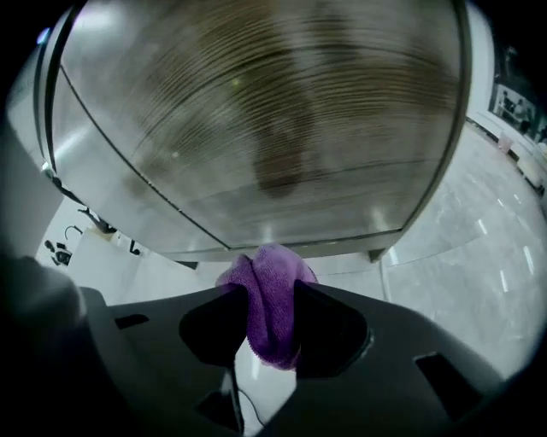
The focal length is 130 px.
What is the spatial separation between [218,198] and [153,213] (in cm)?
15.3

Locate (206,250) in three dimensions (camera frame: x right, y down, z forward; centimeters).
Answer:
(-18.0, 8.6, 31.5)

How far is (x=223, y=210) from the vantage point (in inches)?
7.08

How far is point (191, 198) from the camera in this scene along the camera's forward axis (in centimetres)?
15.8

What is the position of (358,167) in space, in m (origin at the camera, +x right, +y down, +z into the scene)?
(0.085, -0.051, 0.113)

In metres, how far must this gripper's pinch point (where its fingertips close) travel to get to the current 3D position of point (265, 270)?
0.024

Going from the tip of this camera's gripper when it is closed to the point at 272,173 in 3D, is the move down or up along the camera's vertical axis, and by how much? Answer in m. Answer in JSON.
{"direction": "up", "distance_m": 0.098}

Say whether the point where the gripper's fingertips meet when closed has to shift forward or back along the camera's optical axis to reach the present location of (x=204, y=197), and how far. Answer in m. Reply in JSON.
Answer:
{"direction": "forward", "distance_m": 0.051}

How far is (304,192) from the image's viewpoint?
0.480 feet

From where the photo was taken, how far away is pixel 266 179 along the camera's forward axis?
5.26 inches

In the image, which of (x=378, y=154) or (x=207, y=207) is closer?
(x=378, y=154)

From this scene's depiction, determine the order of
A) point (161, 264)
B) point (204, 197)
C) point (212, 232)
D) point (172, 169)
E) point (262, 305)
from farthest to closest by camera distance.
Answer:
1. point (161, 264)
2. point (212, 232)
3. point (204, 197)
4. point (172, 169)
5. point (262, 305)

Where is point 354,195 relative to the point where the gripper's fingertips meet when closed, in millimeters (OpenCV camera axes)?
(106, -81, 39)

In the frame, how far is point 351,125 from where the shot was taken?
0.264 feet

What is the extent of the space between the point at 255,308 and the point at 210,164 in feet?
0.440

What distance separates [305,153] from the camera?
10.7 cm

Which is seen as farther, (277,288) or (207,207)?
(207,207)

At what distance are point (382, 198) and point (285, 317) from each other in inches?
7.11

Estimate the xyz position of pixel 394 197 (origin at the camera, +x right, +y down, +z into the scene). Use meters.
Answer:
(0.165, -0.028, 0.139)

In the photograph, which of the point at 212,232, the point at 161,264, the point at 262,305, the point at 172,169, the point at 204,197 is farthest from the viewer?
the point at 161,264

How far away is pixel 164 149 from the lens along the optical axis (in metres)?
0.096

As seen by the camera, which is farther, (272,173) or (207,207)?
(207,207)

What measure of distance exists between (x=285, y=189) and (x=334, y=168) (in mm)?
57

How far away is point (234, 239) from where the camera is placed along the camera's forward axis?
257 mm

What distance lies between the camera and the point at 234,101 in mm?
70

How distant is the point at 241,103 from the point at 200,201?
13.4 centimetres

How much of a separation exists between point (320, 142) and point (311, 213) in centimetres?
10.1
